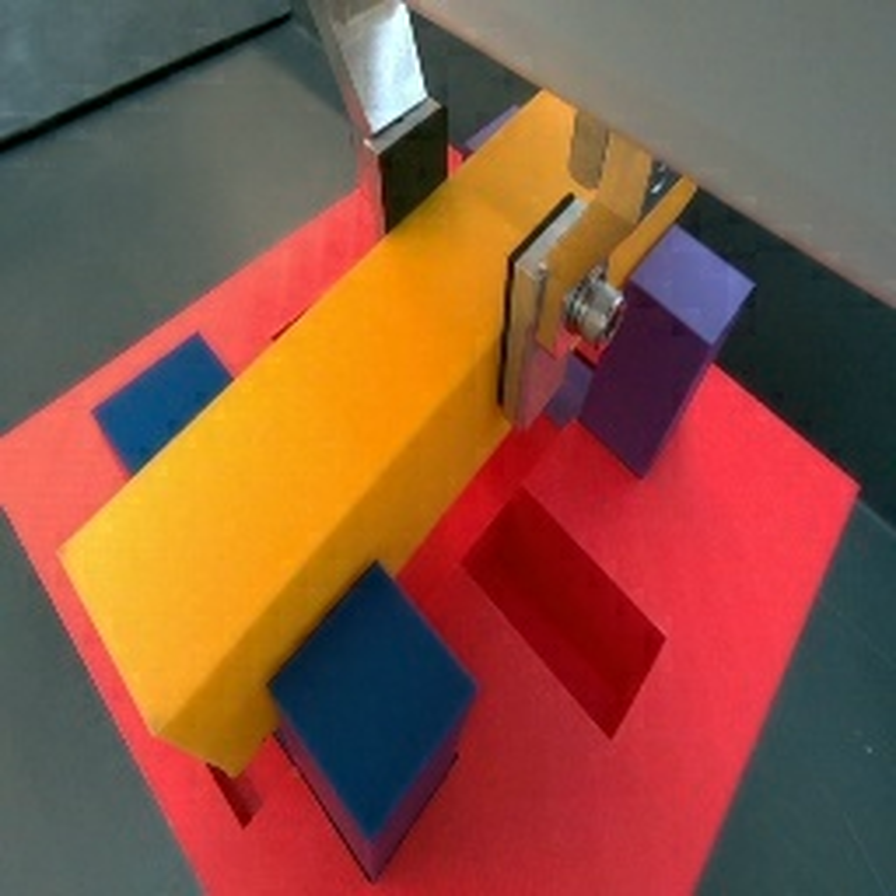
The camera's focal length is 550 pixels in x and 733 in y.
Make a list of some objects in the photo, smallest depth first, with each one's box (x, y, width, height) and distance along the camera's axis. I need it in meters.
blue block: [270, 564, 206, 314], 0.106 m
blue block: [94, 336, 137, 136], 0.128 m
purple block: [581, 228, 171, 248], 0.168 m
red board with slots: [0, 196, 854, 700], 0.194 m
purple block: [546, 354, 46, 73], 0.229 m

